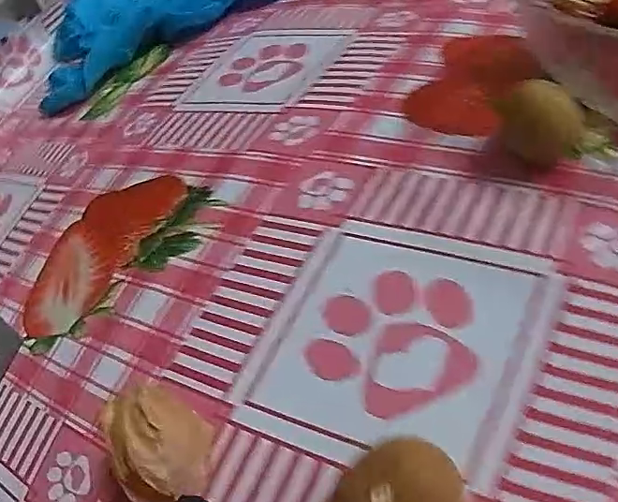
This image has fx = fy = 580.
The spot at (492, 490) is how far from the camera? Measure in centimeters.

11.3 centimeters

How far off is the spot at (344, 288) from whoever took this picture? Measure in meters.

0.165 meters

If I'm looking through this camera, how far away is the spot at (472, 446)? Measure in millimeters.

122 millimeters

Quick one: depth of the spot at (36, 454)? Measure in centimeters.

16.7 centimeters

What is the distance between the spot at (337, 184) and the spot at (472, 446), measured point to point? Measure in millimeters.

104 millimeters

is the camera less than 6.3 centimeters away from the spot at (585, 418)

No

